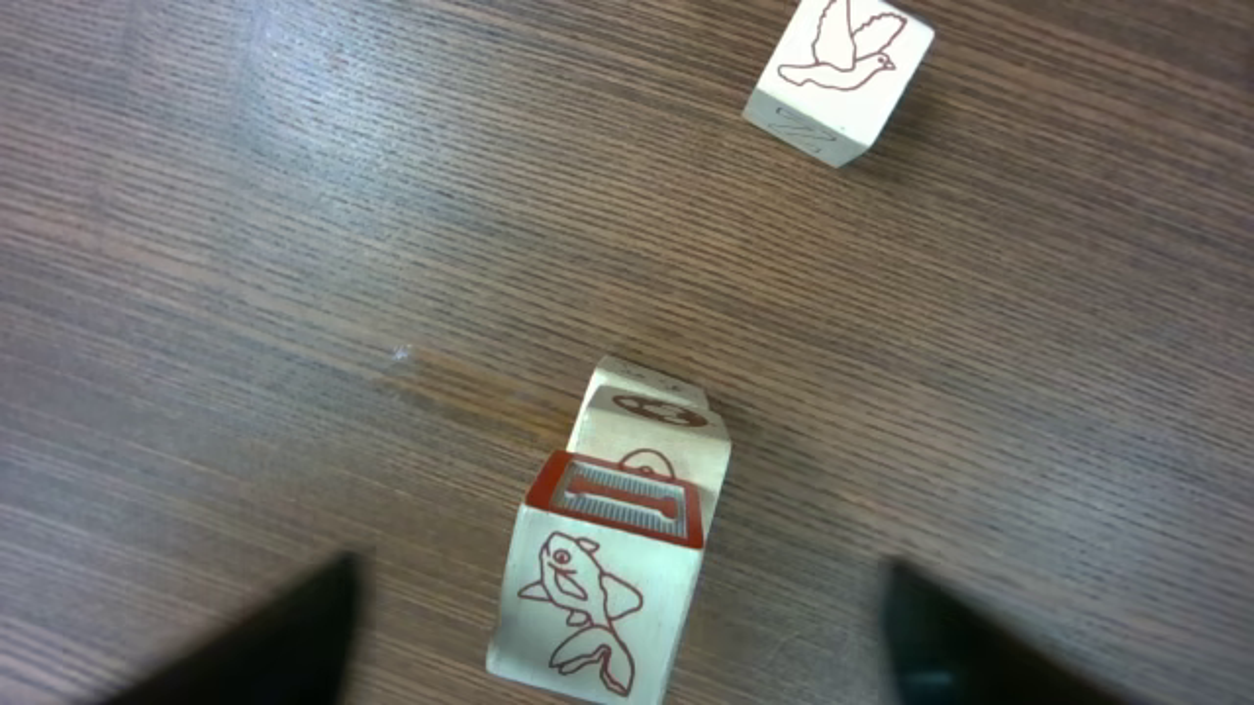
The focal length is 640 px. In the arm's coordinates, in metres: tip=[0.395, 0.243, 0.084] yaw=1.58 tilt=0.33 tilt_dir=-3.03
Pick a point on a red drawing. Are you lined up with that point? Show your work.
Red drawing: at (577, 584)
Where the gripper would land: (621, 566)
Error right in the image ≈ -0.007 m
Error up in the image ≈ -0.004 m
Image right, in the arm's axes = (cos(yaw), sin(yaw)) = (cos(1.58), sin(1.58)) = (-0.009, 1.000)
Image up, in the arm's axes = (-sin(yaw), cos(yaw)) = (-1.000, -0.009)
Move = error right * image right + error up * image up = -0.007 * (-0.009, 1.000) + (-0.004) * (-1.000, -0.009) = (0.004, -0.007) m
Target = tip + move = (0.395, 0.243) + (0.004, -0.007) = (0.399, 0.236) m
Distance to move = sqrt(0.004^2 + (-0.007)^2) = 0.008 m
Lined up (within 0.02 m)? 0.008 < 0.02, so yes
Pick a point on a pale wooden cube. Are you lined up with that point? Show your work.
Pale wooden cube: at (851, 49)
Where the gripper would land: (621, 566)
Error right in the image ≈ 0.051 m
Error up in the image ≈ 0.098 m
Image right, in the arm's axes = (cos(yaw), sin(yaw)) = (cos(1.58), sin(1.58)) = (-0.009, 1.000)
Image up, in the arm's axes = (-sin(yaw), cos(yaw)) = (-1.000, -0.009)
Move = error right * image right + error up * image up = 0.051 * (-0.009, 1.000) + 0.098 * (-1.000, -0.009) = (-0.098, 0.050) m
Target = tip + move = (0.395, 0.243) + (-0.098, 0.050) = (0.297, 0.293) m
Distance to move = sqrt((-0.098)^2 + 0.050^2) = 0.110 m
Lined up (within 0.02 m)? 0.110 >= 0.02, so no
